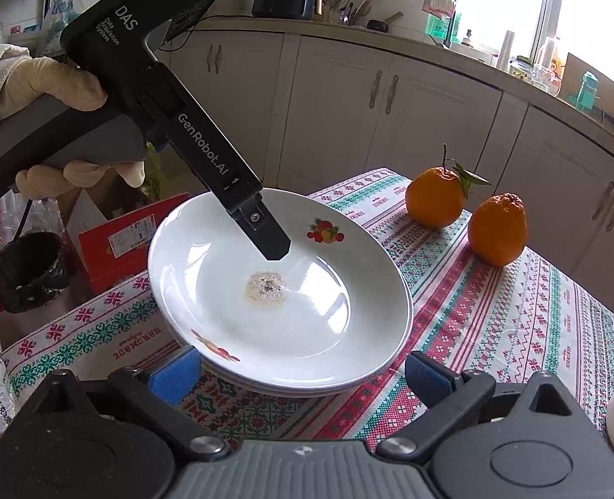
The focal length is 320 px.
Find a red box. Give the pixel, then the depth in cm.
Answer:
(118, 242), 69.1 cm

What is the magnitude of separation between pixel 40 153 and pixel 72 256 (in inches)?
29.56

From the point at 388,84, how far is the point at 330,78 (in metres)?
0.225

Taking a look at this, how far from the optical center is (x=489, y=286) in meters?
0.341

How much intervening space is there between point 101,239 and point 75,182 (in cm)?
59.4

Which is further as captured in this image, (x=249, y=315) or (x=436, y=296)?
(x=436, y=296)

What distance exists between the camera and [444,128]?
36.86 inches

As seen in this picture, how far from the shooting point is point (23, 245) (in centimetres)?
66.5

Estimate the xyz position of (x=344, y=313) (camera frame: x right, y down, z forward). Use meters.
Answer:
(0.029, 0.048, 0.242)

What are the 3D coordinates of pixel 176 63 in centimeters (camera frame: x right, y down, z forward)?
(-70.2, -103.2, 146.9)

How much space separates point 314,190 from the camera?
1340 millimetres

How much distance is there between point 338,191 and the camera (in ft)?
1.474

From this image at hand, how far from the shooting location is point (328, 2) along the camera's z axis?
4.298ft

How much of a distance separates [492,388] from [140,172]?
0.211 meters

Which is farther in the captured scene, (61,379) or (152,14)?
(152,14)

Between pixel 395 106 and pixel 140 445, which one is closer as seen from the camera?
pixel 140 445

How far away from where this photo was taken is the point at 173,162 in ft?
5.295

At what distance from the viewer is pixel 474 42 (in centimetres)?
113.3

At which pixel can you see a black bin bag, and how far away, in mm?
[26, 268], 678 mm
